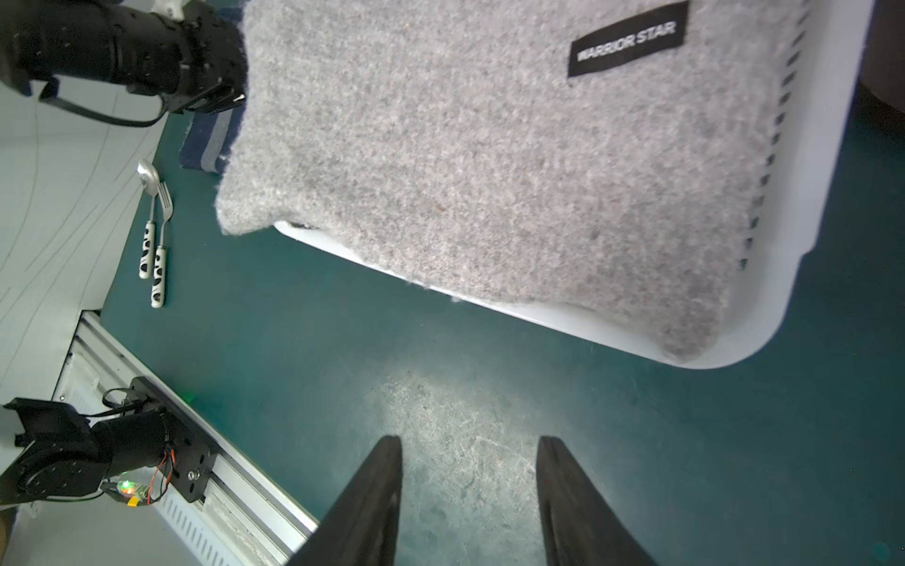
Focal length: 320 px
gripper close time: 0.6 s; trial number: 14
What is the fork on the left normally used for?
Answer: It is used for picking up and eating food.
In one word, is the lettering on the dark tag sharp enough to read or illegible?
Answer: Readable
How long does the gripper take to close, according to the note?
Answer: 0.6 s
Determine whether the black label seen at (630,38) is within 30 cm of the end-effector fingertips.
Answer: yes
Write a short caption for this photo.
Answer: Robot workspace with grey fabric and cutlery
